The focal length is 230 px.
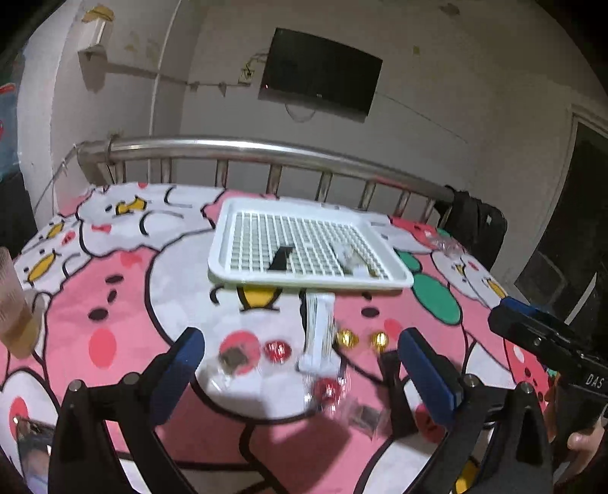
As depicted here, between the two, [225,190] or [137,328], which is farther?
[225,190]

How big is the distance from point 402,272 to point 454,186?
2205 millimetres

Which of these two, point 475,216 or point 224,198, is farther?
point 475,216

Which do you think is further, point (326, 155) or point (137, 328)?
point (326, 155)

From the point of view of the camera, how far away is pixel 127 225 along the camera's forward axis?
0.336m

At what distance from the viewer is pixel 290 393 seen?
0.670ft

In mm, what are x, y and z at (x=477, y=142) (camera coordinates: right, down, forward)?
(1817, -1226, 1637)

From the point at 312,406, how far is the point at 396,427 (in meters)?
0.096

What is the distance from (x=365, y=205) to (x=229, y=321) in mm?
557

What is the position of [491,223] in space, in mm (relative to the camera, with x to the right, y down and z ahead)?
(873, -178, 795)

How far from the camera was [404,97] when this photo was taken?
1.344m

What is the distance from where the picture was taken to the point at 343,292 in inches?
13.75

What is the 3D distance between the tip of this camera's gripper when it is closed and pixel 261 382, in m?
0.120

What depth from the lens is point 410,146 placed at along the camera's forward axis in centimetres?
160.5

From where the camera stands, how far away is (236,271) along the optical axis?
0.911 feet

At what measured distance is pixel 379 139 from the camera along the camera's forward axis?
1542 mm

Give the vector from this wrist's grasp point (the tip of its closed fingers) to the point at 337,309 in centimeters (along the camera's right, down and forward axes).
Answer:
(5.2, 3.1, 18.6)

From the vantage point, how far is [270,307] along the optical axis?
0.293 metres

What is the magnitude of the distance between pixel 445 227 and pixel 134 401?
0.997m

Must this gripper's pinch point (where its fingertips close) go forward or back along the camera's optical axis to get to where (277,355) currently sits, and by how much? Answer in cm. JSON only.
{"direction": "forward", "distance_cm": 9.3}

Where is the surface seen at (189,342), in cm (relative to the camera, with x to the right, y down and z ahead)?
(-4.9, 3.6, 9.1)

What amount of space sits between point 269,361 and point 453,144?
2.360m

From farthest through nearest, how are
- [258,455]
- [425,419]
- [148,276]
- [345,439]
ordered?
[148,276]
[425,419]
[345,439]
[258,455]

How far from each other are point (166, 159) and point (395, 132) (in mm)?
1690

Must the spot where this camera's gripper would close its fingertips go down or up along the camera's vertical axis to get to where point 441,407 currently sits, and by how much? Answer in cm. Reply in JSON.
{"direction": "down", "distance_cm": 1.7}

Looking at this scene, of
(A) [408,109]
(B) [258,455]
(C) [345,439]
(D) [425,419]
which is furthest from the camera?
(A) [408,109]

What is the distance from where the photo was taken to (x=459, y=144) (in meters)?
1.635
